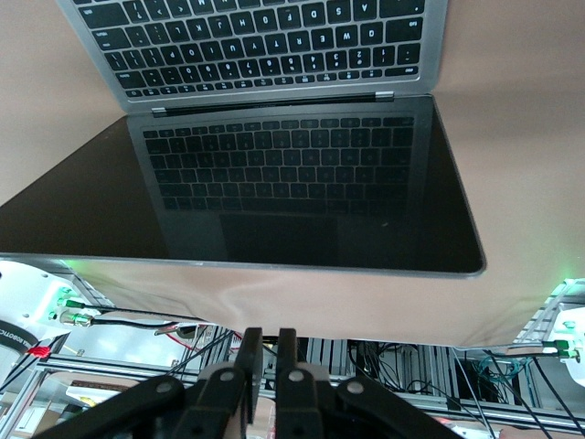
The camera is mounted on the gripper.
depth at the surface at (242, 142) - 279 millimeters
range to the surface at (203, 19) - 277 millimeters
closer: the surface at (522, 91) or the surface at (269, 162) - the surface at (269, 162)
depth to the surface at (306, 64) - 293 millimeters
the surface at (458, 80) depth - 294 millimeters
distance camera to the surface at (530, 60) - 274 millimeters
